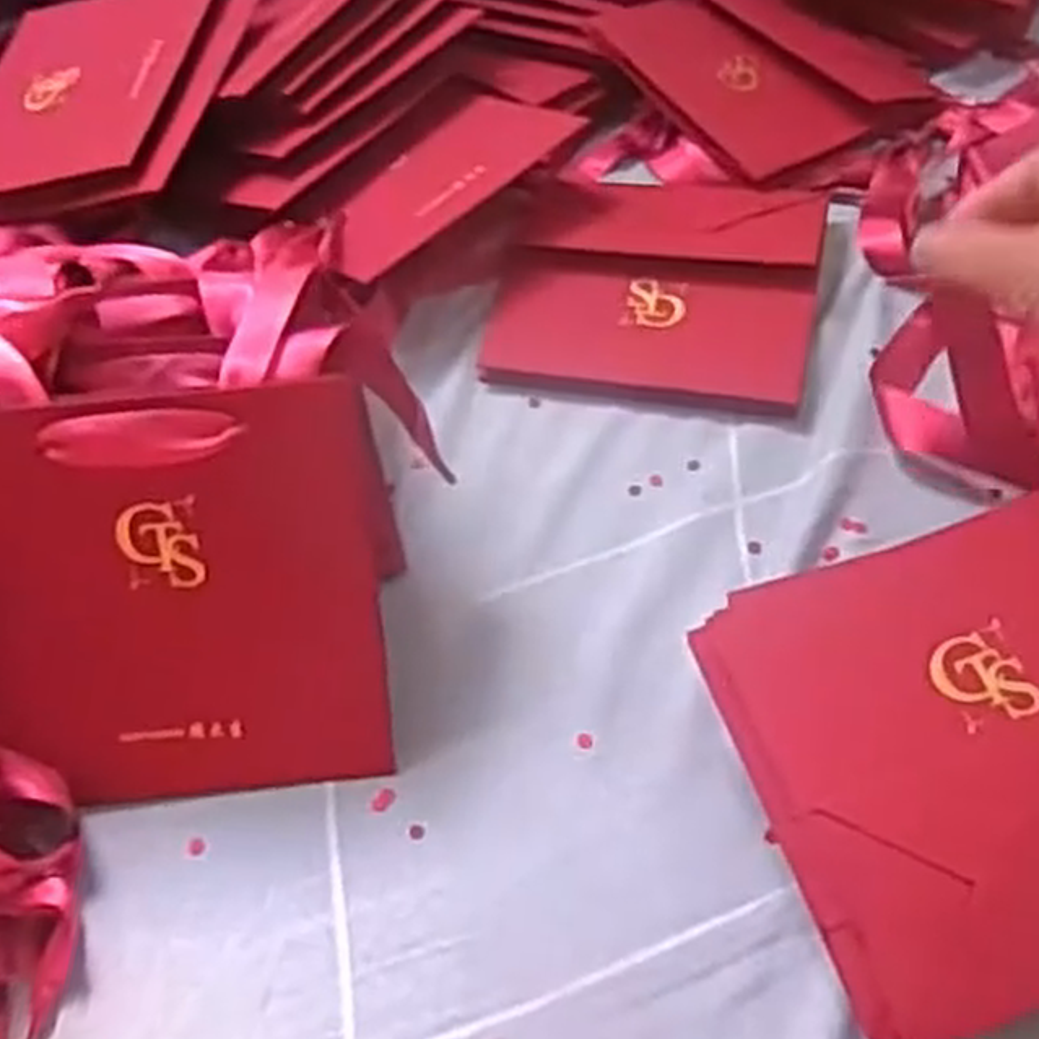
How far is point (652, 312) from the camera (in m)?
0.568
